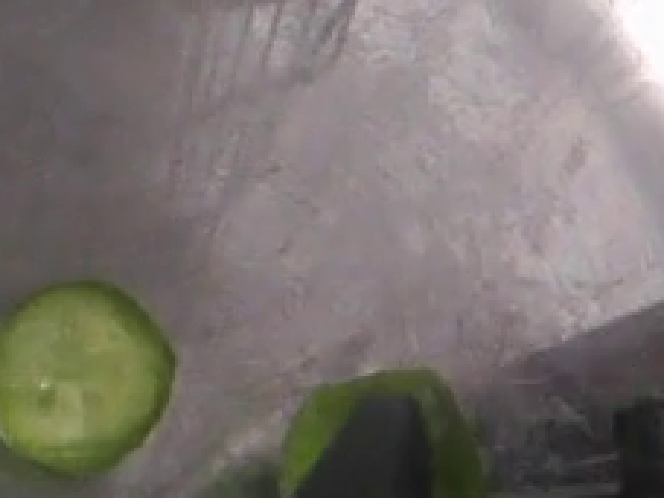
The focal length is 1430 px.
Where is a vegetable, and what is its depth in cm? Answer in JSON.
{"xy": [80, 362], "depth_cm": 16.6}
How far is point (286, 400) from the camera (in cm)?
19.2
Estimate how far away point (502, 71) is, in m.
0.226
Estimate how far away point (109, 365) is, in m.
0.168
